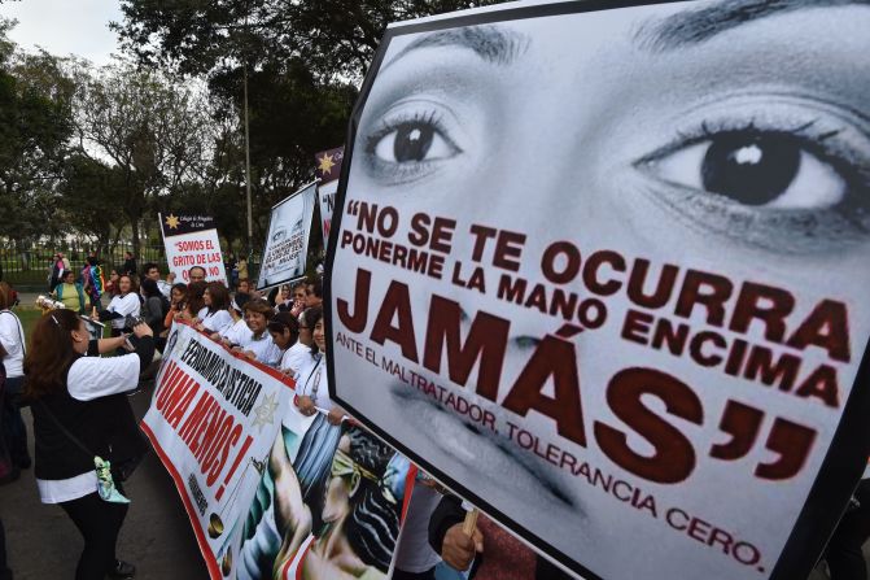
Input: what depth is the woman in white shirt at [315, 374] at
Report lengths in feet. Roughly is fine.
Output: 13
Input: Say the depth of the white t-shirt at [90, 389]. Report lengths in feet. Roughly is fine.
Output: 12
